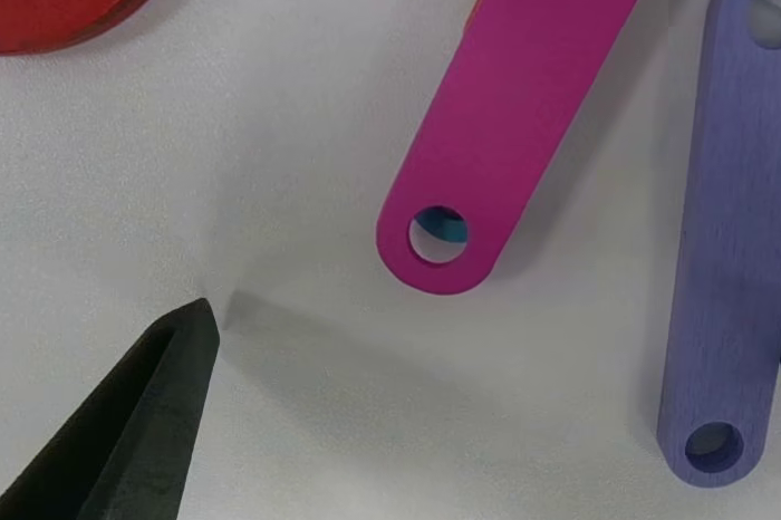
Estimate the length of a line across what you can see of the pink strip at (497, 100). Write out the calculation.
Physical size ≈ 2.0 cm
Edges: (445, 72), (563, 137)
Size in pixels = √((563 − 445)² + (137 − 72)²) = 135 px
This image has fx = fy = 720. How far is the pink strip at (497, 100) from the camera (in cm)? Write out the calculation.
Depth = focal length × physical size / size in pixels = 720 × 2.0 / 135 = 10.7 cm
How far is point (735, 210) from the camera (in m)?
0.116
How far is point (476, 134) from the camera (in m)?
0.110
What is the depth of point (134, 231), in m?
0.123
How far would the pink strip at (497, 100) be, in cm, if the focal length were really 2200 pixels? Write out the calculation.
Depth = focal length × physical size / size in pixels = 2200 × 2.0 / 135 = 32.6 cm
